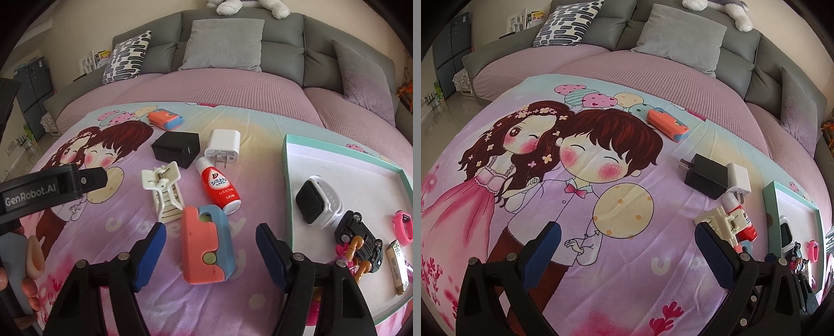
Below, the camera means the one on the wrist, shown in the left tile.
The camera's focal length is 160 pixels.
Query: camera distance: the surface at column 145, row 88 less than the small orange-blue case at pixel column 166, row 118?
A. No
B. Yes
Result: A.
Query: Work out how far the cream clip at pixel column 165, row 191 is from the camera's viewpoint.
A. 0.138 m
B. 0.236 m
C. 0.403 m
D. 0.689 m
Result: A.
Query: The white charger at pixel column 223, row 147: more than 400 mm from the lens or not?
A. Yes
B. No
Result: B.
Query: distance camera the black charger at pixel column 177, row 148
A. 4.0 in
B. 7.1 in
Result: B.
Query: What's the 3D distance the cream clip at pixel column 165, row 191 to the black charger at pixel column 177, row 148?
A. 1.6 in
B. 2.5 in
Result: B.
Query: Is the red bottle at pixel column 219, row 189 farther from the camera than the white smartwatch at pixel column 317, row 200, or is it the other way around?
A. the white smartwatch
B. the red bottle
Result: B.
